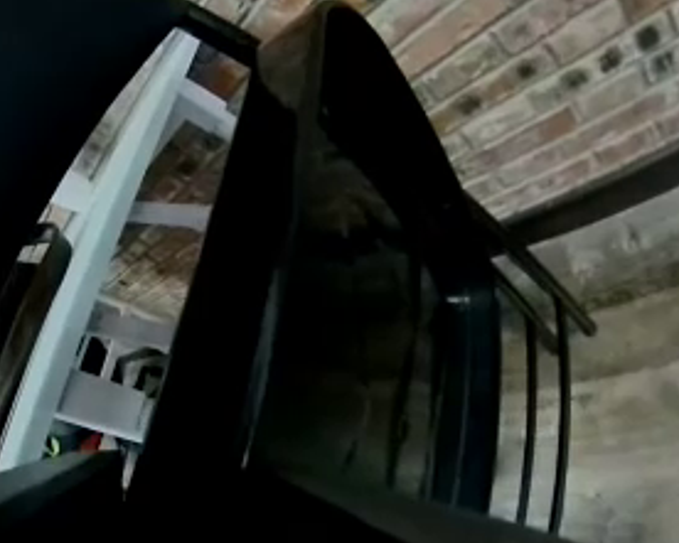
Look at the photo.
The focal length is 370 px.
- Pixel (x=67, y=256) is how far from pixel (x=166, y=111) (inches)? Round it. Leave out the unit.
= 8
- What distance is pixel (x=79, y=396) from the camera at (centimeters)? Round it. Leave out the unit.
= 19
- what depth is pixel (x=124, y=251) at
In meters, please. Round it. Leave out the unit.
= 0.91
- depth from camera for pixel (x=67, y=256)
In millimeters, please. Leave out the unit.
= 338
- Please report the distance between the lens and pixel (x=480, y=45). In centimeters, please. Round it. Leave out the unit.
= 48
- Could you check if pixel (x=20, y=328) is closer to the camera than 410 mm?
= yes
